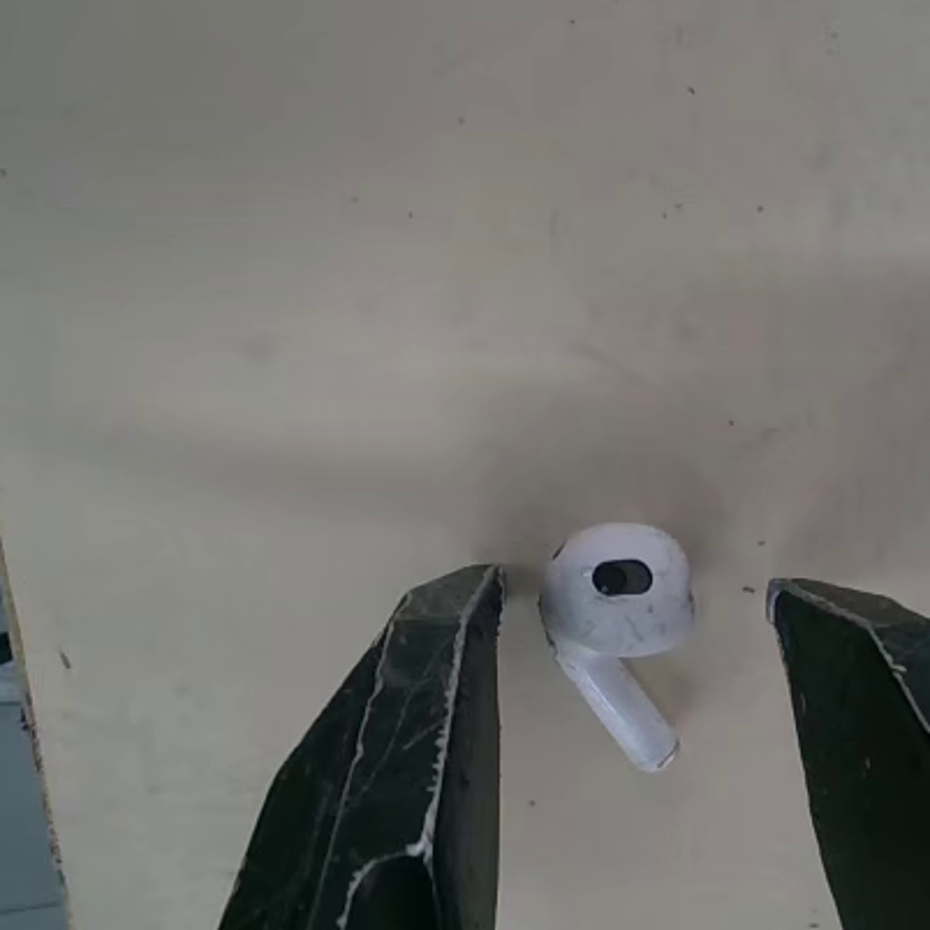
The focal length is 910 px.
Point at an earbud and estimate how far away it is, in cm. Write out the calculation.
Pixel: (614, 602)
Edges: (616, 523), (616, 741)
Apparent span = 741 − 523 = 218 px
Real span ≈ 2.5 cm
Depth = focal length × real span / apparent span = 910 × 2.5 / 218 = 10.4 cm
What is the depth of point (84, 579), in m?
0.096
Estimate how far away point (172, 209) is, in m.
0.088
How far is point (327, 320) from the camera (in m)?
0.093
